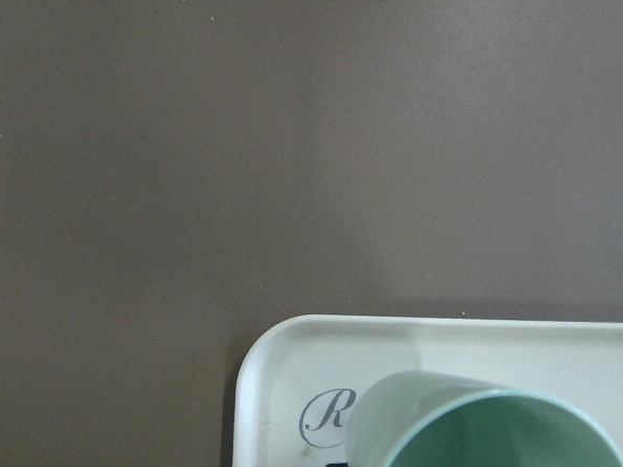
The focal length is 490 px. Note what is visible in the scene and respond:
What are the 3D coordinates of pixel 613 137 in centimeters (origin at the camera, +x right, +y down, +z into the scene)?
(15.9, -5.1, 25.6)

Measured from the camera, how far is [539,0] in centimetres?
25.9

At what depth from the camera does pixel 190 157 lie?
24.1cm

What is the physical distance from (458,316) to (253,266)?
10.4 cm

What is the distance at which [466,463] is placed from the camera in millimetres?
217

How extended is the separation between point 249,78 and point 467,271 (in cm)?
14.5

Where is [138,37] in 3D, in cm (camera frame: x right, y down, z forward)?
(-8.5, -9.7, 24.4)

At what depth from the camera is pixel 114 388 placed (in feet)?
0.758

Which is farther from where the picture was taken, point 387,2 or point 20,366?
point 387,2

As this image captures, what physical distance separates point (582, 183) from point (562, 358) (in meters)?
0.090

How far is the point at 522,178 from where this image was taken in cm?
25.1

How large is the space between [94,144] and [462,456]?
8.80 inches

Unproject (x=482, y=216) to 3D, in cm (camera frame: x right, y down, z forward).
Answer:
(8.7, -0.9, 24.8)

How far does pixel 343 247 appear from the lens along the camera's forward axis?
0.243 m

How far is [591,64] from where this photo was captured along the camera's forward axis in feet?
0.847

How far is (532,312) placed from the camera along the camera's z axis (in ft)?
0.807

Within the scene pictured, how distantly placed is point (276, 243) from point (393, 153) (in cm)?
7.4

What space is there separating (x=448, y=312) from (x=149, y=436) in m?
0.154

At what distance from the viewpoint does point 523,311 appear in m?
0.246
